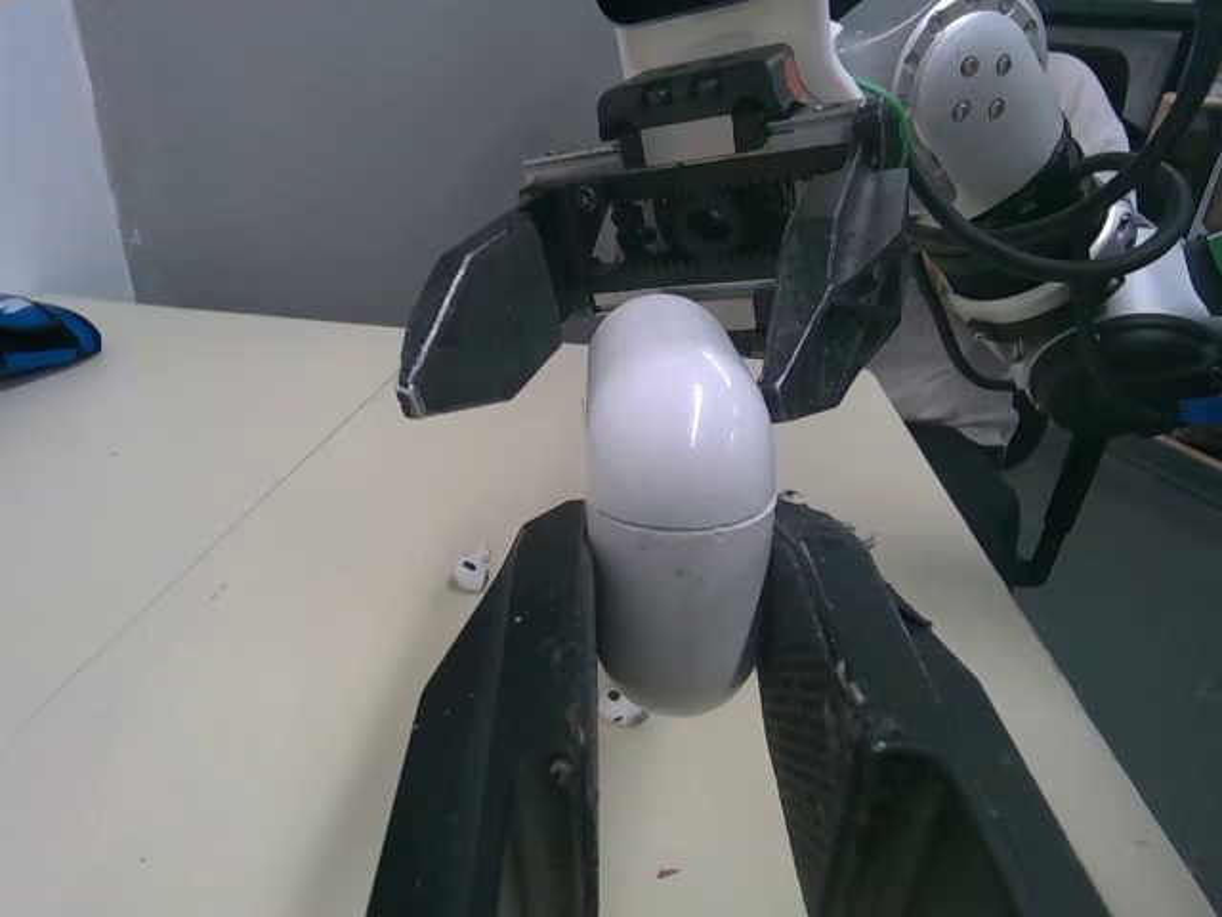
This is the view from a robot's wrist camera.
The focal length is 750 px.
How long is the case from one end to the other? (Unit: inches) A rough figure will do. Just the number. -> 2
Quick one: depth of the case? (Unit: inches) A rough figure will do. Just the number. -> 3
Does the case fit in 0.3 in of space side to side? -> no
